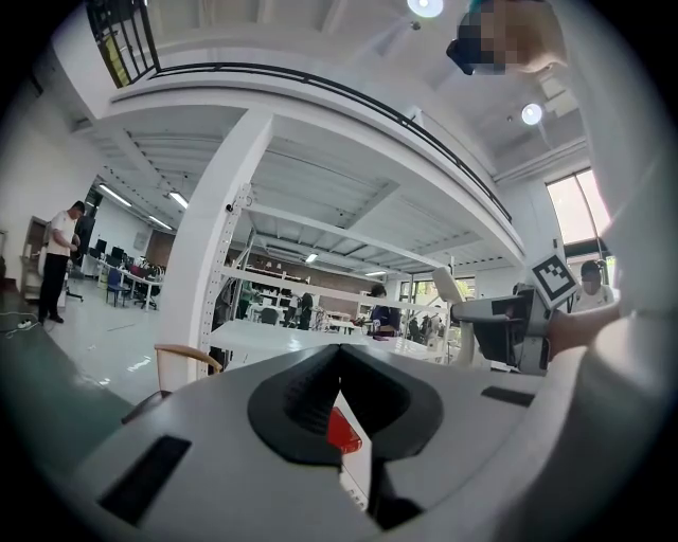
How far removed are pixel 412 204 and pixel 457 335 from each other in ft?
11.997

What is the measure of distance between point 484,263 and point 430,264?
3.742 metres

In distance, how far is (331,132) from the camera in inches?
41.55

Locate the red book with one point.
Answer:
[342,430]

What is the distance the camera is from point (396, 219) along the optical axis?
258.7 cm

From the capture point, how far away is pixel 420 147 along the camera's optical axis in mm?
1257

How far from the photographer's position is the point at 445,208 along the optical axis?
1.653 m

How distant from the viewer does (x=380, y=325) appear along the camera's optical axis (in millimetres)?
1982

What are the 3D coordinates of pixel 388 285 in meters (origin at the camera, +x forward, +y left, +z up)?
(4.923, -1.598, -0.553)

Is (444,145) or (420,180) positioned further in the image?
(444,145)

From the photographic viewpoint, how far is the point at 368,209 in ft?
7.550

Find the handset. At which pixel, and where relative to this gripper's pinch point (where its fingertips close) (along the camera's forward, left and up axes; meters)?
(448, 285), offset (0.122, -0.174, 0.025)

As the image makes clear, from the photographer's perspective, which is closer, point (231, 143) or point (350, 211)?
point (231, 143)

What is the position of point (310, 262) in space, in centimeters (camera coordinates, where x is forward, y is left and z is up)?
(467.2, 79.0, 17.4)

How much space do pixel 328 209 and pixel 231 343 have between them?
246.1 centimetres

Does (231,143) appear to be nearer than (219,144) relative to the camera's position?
Yes

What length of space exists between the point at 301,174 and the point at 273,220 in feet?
4.136

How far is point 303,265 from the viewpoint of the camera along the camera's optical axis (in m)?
4.889

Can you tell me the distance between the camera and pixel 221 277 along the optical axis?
81.8cm
